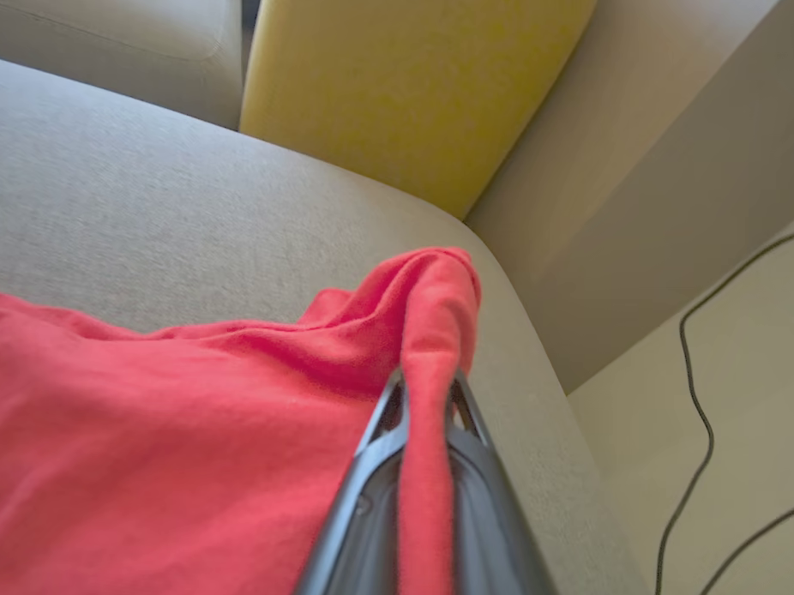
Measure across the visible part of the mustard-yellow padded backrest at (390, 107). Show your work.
Physical span: about 32.2 cm
Edge pixels: (243, 107), (537, 107)
Span in pixels = 537 - 243 = 294 px
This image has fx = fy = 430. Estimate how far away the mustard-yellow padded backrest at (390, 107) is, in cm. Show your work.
Distance from the camera = focal length * physical span / span in pixels = 430 * 32.2 / 294 = 47.1 cm
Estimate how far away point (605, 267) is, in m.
0.430
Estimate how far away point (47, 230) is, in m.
0.202
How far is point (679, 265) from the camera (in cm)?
43.4
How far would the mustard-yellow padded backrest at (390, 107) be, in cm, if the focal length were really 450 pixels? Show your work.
Distance from the camera = focal length * physical span / span in pixels = 450 * 32.2 / 294 = 49.3 cm
